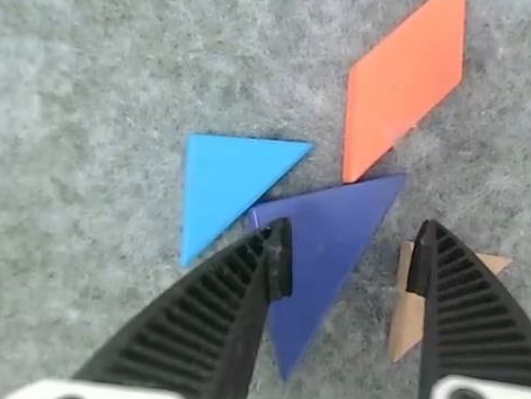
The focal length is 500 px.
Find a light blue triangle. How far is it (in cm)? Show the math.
Position in the image: (232, 171)
Endpoints: (187, 142), (247, 206)
Size in pixels = √((247 - 187)² + (206 - 142)²) = 88 px
True size ≈ 2.4 cm
Depth = focal length × true size / size in pixels = 500 × 2.4 / 88 = 13.6 cm
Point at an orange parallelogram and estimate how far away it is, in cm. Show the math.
Position in the image: (412, 68)
Endpoints: (376, 47), (432, 106)
Size in pixels = √((432 - 376)² + (106 - 47)²) = 81 px
True size ≈ 2.5 cm
Depth = focal length × true size / size in pixels = 500 × 2.5 / 81 = 15.4 cm
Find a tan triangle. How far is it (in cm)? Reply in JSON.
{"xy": [407, 321], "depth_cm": 14.9}
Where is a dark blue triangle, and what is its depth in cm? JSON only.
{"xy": [335, 222], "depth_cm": 14.4}
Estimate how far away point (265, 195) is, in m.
0.146
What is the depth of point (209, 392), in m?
0.078
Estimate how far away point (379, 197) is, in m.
0.148
